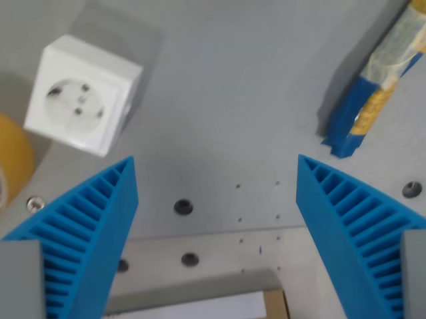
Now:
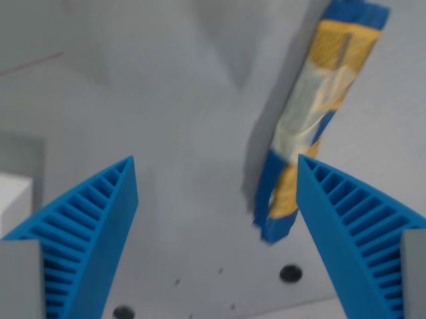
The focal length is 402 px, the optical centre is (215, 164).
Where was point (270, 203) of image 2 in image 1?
[355, 120]
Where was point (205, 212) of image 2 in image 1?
[281, 128]
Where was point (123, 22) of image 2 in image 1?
out of view
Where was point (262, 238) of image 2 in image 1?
[331, 153]
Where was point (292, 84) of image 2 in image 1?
[386, 28]
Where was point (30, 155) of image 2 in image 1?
[149, 45]
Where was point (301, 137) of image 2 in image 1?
[396, 68]
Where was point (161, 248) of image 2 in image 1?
[233, 153]
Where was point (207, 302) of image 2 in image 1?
[257, 208]
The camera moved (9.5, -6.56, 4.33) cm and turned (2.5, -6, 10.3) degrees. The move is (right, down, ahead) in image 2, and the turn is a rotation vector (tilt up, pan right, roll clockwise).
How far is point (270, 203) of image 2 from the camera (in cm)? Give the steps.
Match in image 1: (355, 120)
Lens distortion: small
Without the rotation = (355, 120) rotated by (-2.5, 6, -10.3) degrees = (394, 107)
Shift in x = 394 − 270 = 124 px
Pixels from centre = 394 − 215 = 179 px
Depth = (focal length × move right − pixels from centre × move ahead) / shift = (402 × 9.5 − 179 × 4.33) / 124 = (3819 − 775.07) / 124 = 3043.93 / 124 = 24.5 cm
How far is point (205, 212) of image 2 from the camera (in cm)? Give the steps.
Match in image 1: (281, 128)
Lens distortion: small
Without the rotation = (281, 128) rotated by (-2.5, 6, -10.3) degrees = (318, 130)
Shift in x = 318 − 205 = 113 px
Pixels from centre = 318 − 215 = 103 px
Depth = (focal length × move right − pixels from centre × move ahead) / shift = (402 × 9.5 − 103 × 4.33) / 113 = (3819 − 445.99) / 113 = 3373.01 / 113 = 29.8 cm
